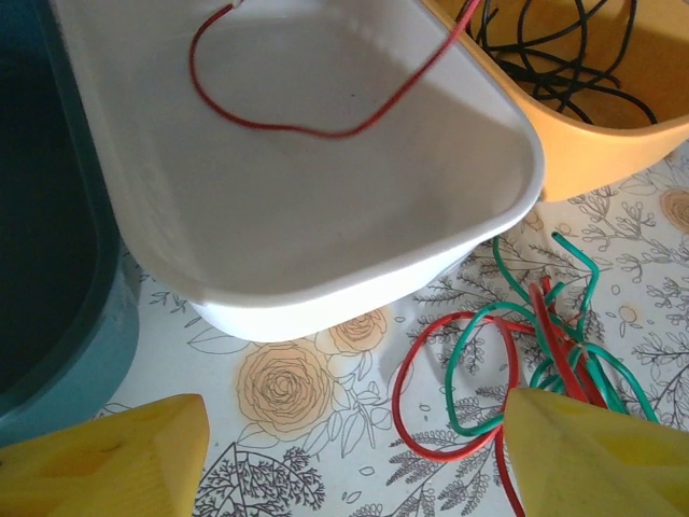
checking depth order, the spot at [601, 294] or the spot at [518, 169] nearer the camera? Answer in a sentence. Measured from the camera, the closer of the spot at [601, 294] and the spot at [518, 169] is the spot at [518, 169].
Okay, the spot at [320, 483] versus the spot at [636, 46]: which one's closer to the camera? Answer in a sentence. Checking the spot at [320, 483] against the spot at [636, 46], the one with less depth is the spot at [320, 483].
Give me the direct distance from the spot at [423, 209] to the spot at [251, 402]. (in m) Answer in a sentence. The vector from the spot at [423, 209] to the spot at [251, 402] has a length of 0.128 meters.
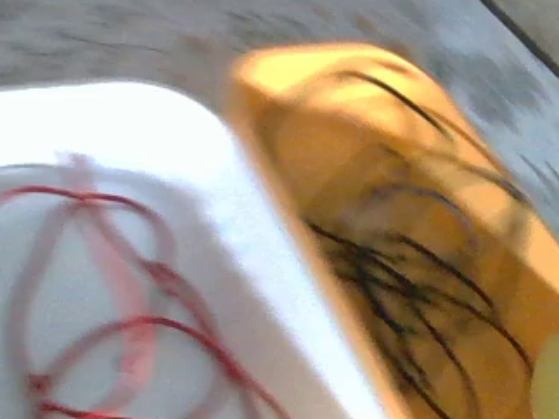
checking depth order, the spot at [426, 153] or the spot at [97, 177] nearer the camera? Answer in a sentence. Measured from the camera, the closer of the spot at [426, 153] and the spot at [97, 177] is the spot at [97, 177].
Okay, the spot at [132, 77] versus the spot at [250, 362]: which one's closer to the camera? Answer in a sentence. Checking the spot at [132, 77] against the spot at [250, 362], the one with less depth is the spot at [250, 362].
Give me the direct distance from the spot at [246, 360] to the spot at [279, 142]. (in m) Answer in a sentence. The vector from the spot at [246, 360] to the spot at [279, 142] has a length of 0.149 meters.
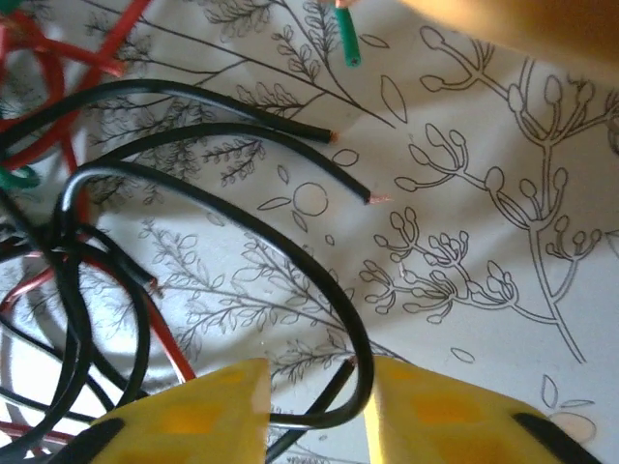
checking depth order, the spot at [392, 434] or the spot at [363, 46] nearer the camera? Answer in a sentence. Measured from the camera, the closer of the spot at [392, 434] and the spot at [363, 46] is the spot at [392, 434].
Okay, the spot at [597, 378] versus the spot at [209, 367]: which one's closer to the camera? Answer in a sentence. Checking the spot at [597, 378] against the spot at [209, 367], the one with less depth is the spot at [597, 378].
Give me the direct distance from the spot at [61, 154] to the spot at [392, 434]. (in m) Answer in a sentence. The vector from the spot at [61, 154] to the spot at [392, 434] has a length of 0.112 meters.
